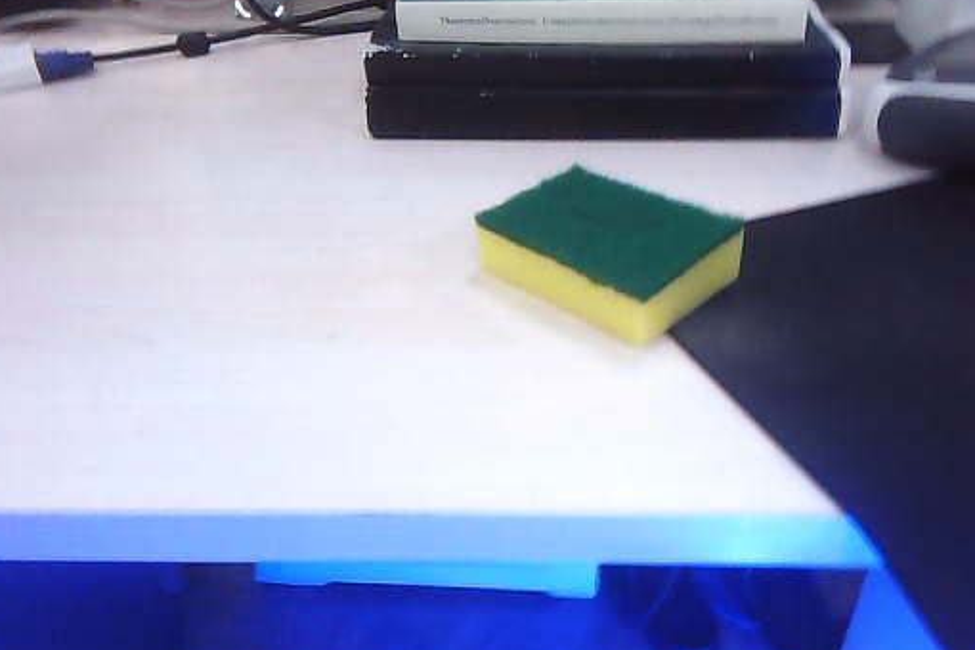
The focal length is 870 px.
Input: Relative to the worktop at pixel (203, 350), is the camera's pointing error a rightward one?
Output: yes
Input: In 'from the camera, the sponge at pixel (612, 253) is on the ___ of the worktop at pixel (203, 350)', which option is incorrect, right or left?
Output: left
